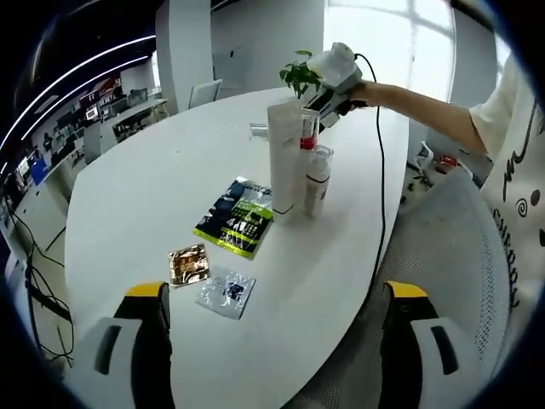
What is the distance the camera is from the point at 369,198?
34.3 centimetres

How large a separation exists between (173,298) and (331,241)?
253 millimetres

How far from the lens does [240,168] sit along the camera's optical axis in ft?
1.361

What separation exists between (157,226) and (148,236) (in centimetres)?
2.8

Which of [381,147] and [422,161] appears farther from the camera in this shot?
[422,161]

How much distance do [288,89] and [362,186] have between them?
4.420 ft

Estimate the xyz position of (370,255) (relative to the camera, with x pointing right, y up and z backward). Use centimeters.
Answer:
(14.9, -8.1, -24.9)

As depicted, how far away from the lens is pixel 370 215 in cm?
30.9

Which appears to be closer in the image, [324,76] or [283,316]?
[283,316]

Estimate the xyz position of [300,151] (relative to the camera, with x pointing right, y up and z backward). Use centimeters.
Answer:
(3.2, 7.1, -23.6)

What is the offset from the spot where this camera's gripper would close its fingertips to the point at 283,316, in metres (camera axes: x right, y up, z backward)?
(0.011, -0.088, -0.066)

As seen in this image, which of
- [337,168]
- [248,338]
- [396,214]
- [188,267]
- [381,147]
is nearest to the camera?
[248,338]

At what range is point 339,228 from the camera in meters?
0.288

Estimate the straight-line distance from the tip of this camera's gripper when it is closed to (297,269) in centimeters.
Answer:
12.5

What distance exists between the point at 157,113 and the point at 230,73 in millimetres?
1534

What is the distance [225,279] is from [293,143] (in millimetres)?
198

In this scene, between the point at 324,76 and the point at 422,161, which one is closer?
the point at 324,76

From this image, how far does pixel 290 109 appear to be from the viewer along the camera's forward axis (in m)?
0.181

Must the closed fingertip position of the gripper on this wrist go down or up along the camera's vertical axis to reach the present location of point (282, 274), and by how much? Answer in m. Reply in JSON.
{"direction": "down", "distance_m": 0.046}

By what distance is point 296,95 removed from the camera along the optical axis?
0.922 meters

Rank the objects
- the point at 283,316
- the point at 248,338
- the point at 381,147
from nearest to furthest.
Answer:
the point at 248,338
the point at 283,316
the point at 381,147

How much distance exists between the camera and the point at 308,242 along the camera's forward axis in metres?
0.270

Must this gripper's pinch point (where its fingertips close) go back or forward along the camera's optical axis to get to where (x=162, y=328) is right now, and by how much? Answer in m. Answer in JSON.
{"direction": "back", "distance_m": 0.066}

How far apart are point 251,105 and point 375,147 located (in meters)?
0.690

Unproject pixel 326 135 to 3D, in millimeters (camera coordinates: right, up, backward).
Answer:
(171, 235, -569)

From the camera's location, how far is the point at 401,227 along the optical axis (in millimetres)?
283

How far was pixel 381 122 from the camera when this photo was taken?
2.554 ft
